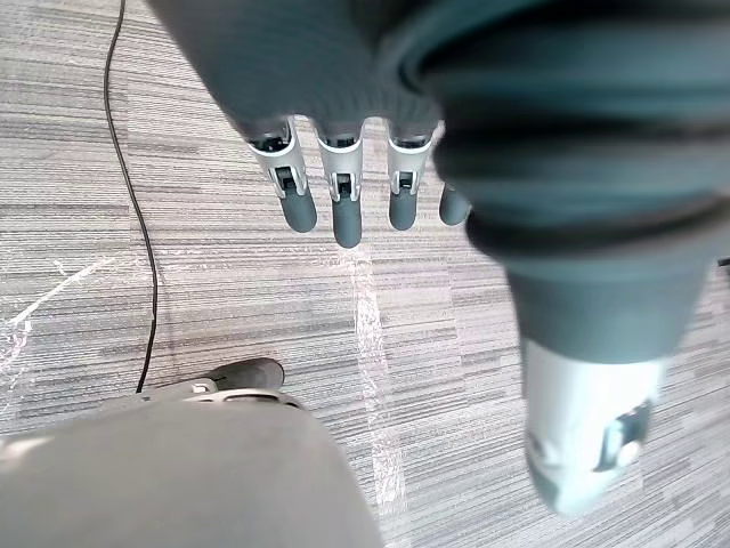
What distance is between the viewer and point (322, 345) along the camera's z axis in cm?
57.7

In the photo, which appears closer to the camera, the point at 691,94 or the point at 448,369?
the point at 691,94

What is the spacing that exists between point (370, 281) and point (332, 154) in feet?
1.624

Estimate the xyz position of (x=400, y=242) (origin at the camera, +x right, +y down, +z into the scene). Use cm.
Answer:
(5.0, -7.8, 66.5)

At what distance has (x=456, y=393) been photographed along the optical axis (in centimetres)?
67.5

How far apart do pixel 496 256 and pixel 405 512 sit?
26.44 inches

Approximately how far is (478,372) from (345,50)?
0.713 meters

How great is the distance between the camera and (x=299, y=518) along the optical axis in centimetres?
14.4

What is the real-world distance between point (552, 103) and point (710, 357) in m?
1.534

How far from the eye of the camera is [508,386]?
73.0 centimetres

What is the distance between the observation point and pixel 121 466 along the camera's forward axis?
0.464 ft

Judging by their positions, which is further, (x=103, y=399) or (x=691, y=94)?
(x=103, y=399)

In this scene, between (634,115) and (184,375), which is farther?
(184,375)

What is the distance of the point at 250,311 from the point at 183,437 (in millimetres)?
386

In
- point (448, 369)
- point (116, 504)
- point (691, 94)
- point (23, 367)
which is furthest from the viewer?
point (448, 369)

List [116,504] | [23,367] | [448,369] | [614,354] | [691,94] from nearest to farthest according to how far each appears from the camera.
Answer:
[691,94], [614,354], [116,504], [23,367], [448,369]

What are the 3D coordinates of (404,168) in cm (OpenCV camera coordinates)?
(1.3, -4.9, 14.8)

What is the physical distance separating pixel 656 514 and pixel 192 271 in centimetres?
124.4

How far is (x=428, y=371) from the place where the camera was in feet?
2.147

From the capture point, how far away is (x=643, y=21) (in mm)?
39

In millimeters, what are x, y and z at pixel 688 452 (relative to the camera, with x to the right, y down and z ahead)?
(912, 496, 993)

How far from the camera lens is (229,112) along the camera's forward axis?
8.8cm

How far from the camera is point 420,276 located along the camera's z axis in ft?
2.207
